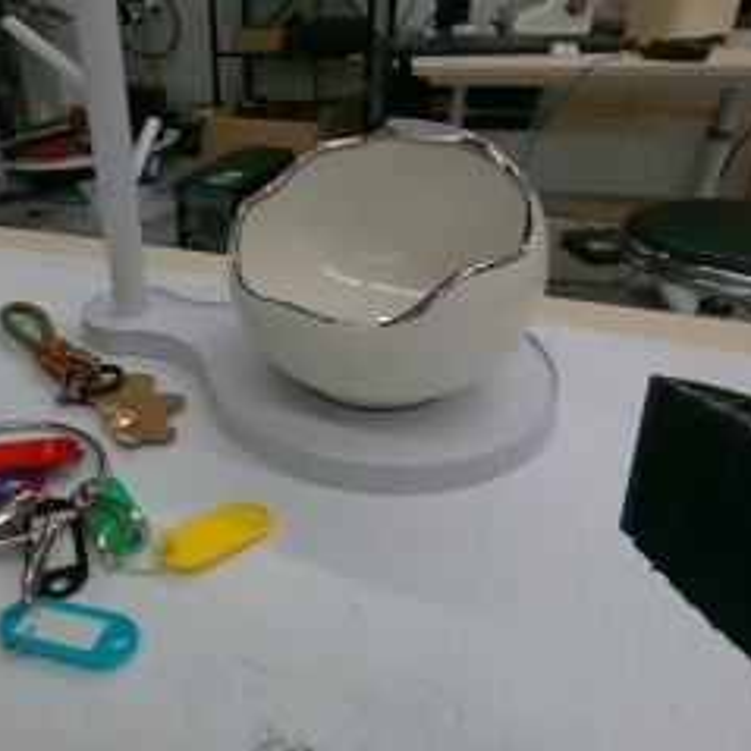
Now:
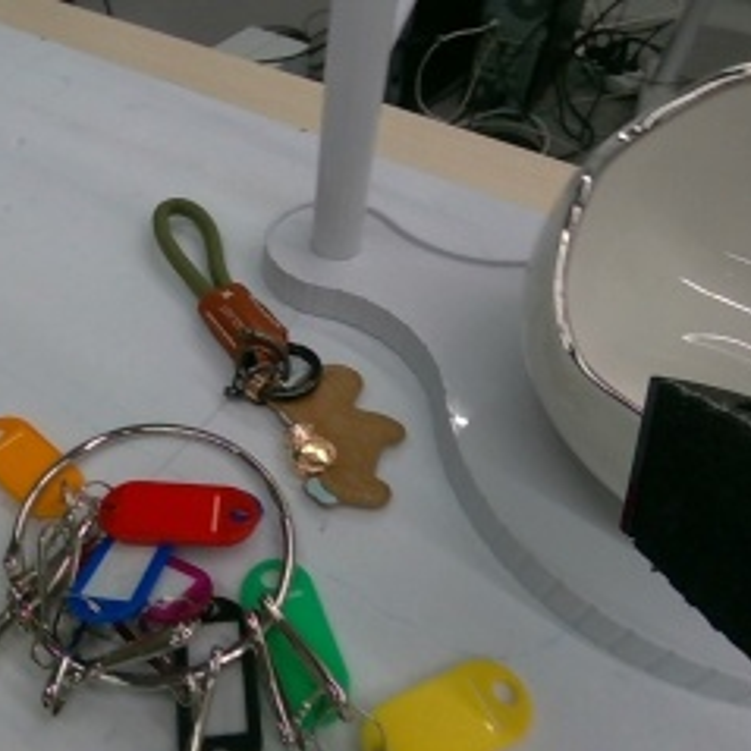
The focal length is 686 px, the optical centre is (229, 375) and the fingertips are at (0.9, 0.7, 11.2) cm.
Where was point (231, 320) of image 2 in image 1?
[57, 355]
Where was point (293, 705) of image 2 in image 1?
[102, 530]
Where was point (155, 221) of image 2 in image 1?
[1, 318]
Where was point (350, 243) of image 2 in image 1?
[140, 304]
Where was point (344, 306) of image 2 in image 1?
[139, 342]
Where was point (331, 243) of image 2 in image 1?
[126, 305]
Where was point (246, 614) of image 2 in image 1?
[74, 500]
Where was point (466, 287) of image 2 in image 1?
[222, 319]
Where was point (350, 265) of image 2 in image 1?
[142, 319]
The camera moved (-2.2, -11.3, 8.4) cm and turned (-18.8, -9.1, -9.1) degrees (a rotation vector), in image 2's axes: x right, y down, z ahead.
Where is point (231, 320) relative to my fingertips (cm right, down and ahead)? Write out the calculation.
In image 1: (57, 355)
Lens distortion: small
Without the rotation = (57, 355) rotated by (18.8, 9.1, 9.1) degrees = (186, 103)
Disparity in y = 103 - 320 = -217 px
Pixels from centre = 103 - 375 = -272 px
Depth = (focal length * move down - pixels from centre * move ahead) / disparity = (686 * (-11.3) - (-272) * 8.4) / (-217) = (-7751.8 - (-2284.8)) / (-217) = -5467 / (-217) = 25.2 cm
Right of the camera = (x - centre x) * depth / focal length = (231 - 229) * 25.2 / 686 = 0.1 cm
Down from the camera = (y - centre y) * depth / focal length = (320 - 375) * 25.2 / 686 = -2.0 cm
From the fingertips = (right, down, depth) - fingertips = (0.1, -2.0, 25.2) - (0.9, 0.7, 11.2) = (-0.8, -2.7, 14.0) cm
Would closing now pinch that exact spot? no
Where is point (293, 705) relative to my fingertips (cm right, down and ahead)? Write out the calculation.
In image 1: (102, 530)
Lens distortion: small
Without the rotation = (102, 530) rotated by (18.8, 9.1, 9.1) degrees = (210, 289)
Disparity in y = 289 - 705 = -416 px
Pixels from centre = 289 - 375 = -86 px
Depth = (focal length * move down - pixels from centre * move ahead) / disparity = (686 * (-11.3) - (-86) * 8.4) / (-416) = (-7751.8 - (-722.4)) / (-416) = -7029.4 / (-416) = 16.9 cm
Right of the camera = (x - centre x) * depth / focal length = (293 - 229) * 16.9 / 686 = 1.6 cm
Down from the camera = (y - centre y) * depth / focal length = (705 - 375) * 16.9 / 686 = 8.1 cm
From the fingertips = (right, down, depth) - fingertips = (1.6, 8.1, 16.9) - (0.9, 0.7, 11.2) = (0.7, 7.4, 5.7) cm
Would closing now pinch that exact spot? no
